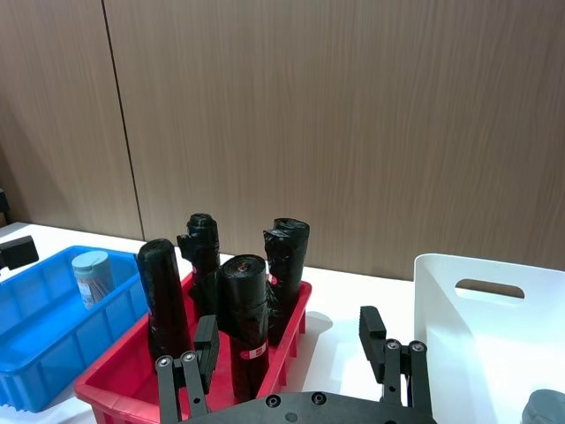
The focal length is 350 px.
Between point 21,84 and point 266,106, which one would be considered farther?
point 21,84

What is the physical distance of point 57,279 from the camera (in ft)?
1.824

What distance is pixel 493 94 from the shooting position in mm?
478

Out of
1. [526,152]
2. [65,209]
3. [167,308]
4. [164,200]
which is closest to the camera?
[167,308]

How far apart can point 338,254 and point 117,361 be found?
15.71 inches

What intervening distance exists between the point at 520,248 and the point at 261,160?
0.442 metres

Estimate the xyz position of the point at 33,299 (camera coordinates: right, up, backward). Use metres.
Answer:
(-0.374, -0.131, -0.519)

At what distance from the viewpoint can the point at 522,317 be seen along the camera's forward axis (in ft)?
1.440

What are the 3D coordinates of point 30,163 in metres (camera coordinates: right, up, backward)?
(-0.577, 0.112, -0.793)

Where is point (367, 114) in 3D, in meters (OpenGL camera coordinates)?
(0.134, 0.152, -0.538)

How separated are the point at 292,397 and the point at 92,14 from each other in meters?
0.740

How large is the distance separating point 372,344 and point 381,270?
50.6cm

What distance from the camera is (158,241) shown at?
0.382m

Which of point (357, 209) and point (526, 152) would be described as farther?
point (357, 209)

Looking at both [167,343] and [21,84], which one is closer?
[167,343]

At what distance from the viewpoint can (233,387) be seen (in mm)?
379

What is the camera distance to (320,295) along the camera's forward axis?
0.577 metres

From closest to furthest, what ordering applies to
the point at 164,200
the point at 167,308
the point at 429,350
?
the point at 167,308
the point at 429,350
the point at 164,200

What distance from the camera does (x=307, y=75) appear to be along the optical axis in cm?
54.4

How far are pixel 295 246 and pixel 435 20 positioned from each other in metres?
0.360

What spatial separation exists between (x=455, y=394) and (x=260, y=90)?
505mm

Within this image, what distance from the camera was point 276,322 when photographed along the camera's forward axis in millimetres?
449

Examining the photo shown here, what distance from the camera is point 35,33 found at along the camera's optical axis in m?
0.666
